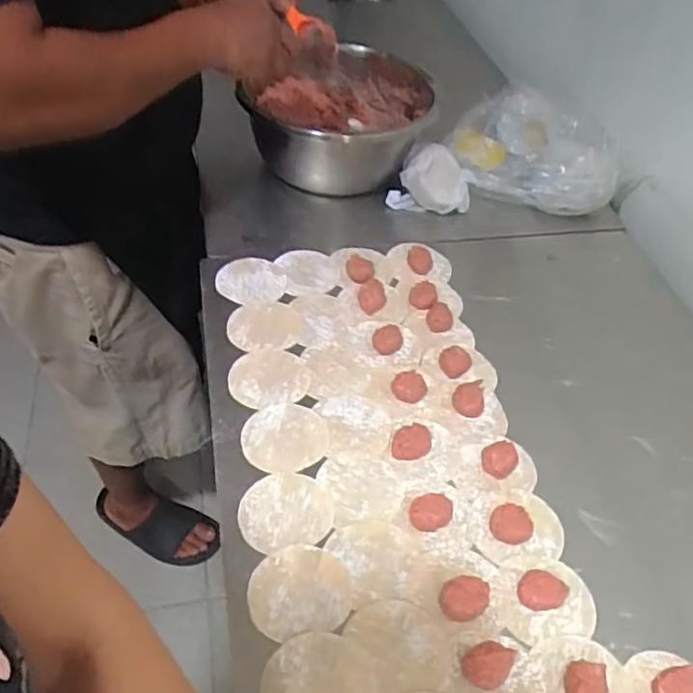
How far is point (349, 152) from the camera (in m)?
0.893
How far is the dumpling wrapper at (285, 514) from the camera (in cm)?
58.6
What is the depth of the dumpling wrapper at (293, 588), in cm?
53.6
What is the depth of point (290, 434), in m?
0.638
